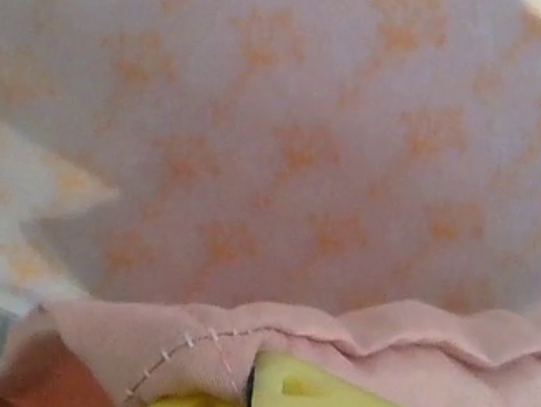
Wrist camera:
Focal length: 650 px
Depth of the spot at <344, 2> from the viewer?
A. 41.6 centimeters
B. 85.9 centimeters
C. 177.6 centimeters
A
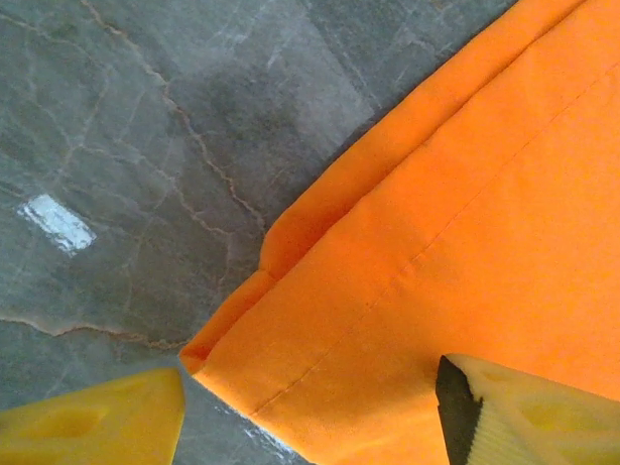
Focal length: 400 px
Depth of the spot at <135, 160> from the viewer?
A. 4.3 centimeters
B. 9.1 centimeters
B
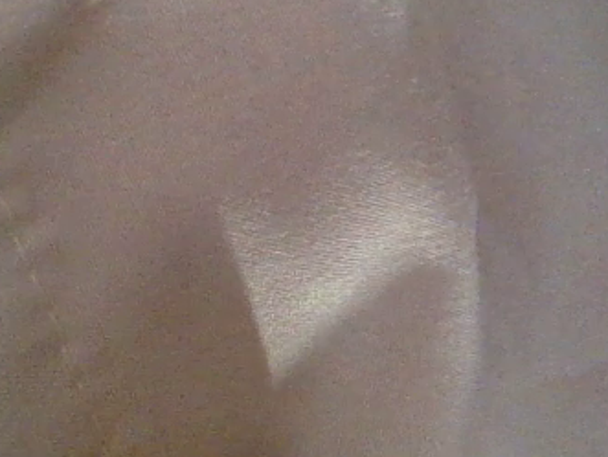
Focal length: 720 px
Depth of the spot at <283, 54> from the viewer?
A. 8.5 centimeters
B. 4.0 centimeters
A
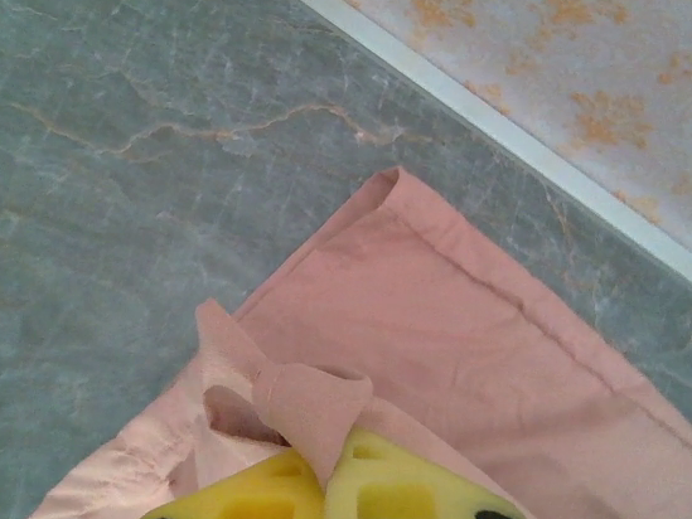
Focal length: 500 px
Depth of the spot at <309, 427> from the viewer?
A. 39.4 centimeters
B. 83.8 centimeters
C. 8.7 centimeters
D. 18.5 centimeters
C
